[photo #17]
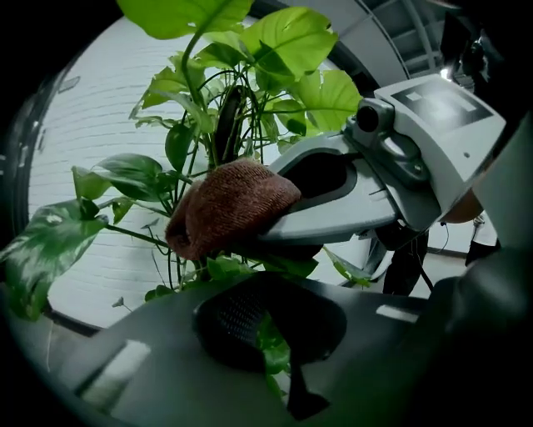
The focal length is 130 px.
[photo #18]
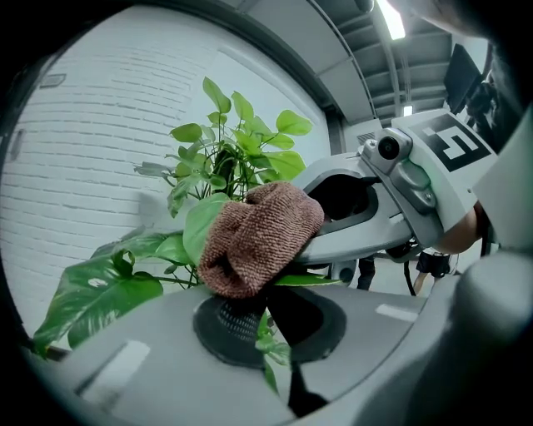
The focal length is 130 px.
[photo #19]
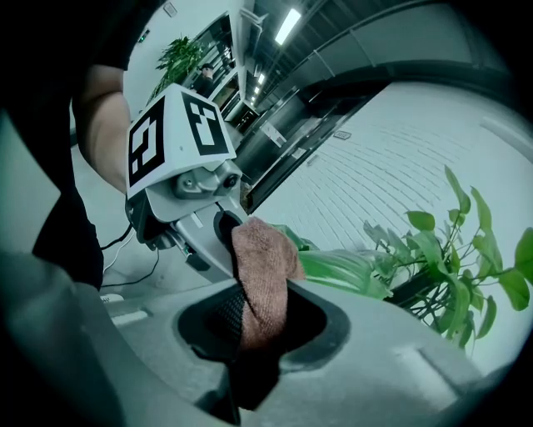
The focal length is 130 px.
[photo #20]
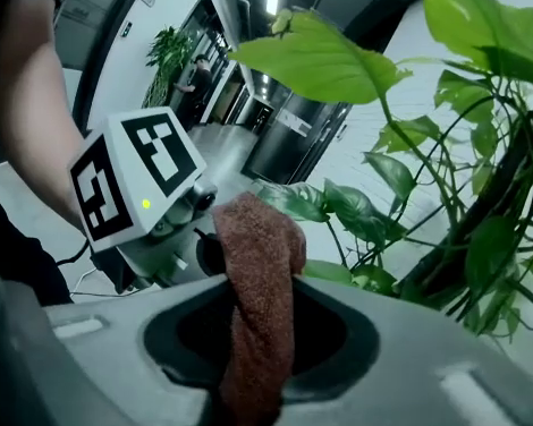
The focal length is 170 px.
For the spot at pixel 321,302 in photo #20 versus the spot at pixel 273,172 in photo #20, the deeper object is the spot at pixel 273,172 in photo #20.
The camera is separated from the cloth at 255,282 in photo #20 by 8.3 cm.
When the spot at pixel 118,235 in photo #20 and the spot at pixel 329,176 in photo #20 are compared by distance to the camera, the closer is the spot at pixel 118,235 in photo #20.
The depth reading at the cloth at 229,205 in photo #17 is 6.9 cm.
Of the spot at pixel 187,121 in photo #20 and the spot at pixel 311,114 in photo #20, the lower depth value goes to the spot at pixel 187,121 in photo #20.
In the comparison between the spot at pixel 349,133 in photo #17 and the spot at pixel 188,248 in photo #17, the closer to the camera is the spot at pixel 188,248 in photo #17.
